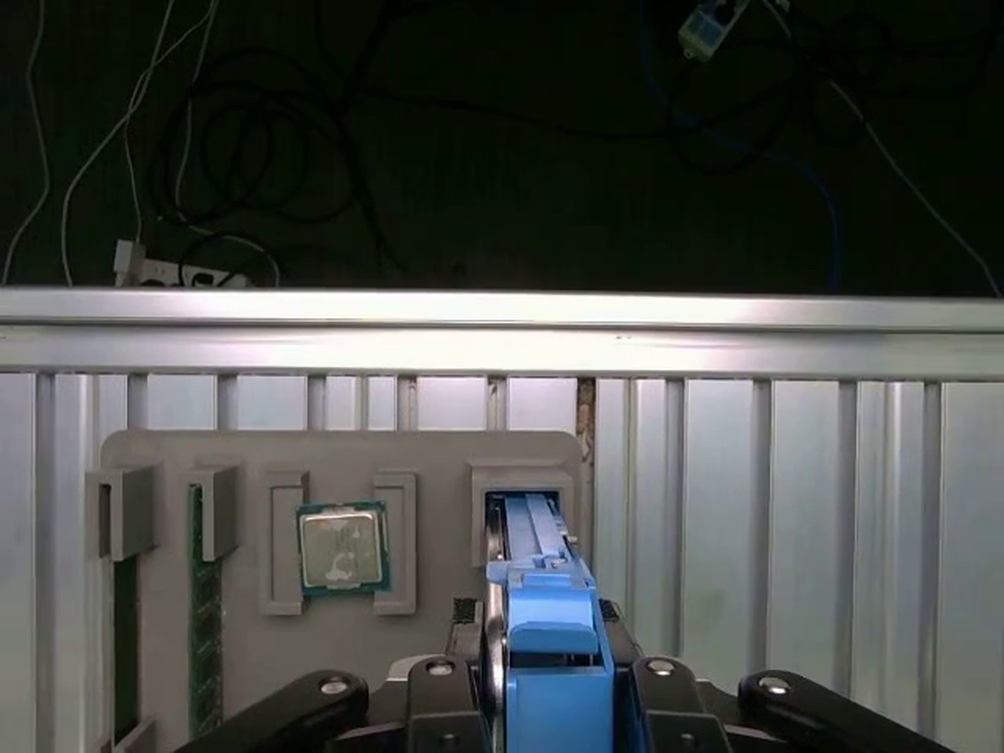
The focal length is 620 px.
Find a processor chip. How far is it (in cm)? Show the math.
Pixel: (342, 537)
Edge pixels: (299, 551), (387, 546)
Size in pixels = sqrt((387 - 299)**2 + (551 - 546)**2) = 88 px
Physical size ~ 3.6 cm
Depth = focal length * physical size / size in pixels = 620 * 3.6 / 88 = 25.4 cm
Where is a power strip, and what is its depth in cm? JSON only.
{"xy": [706, 30], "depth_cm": 110.1}
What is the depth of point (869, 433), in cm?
28.2
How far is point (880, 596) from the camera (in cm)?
28.3
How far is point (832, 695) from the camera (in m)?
0.11
